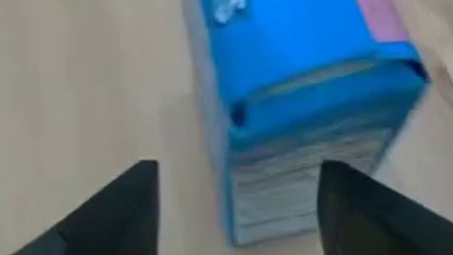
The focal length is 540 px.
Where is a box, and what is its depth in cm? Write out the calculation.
Position in the image: (292, 107)
Edges: (207, 47), (397, 10)
Apparent size = √((397 - 207)² + (47 - 10)²) = 194 px
Actual size ≈ 3.8 cm
Distance = focal length × actual size / apparent size = 540 × 3.8 / 194 = 10.6 cm
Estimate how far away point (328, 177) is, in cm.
9.9
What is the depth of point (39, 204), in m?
0.230
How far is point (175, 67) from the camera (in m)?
0.253
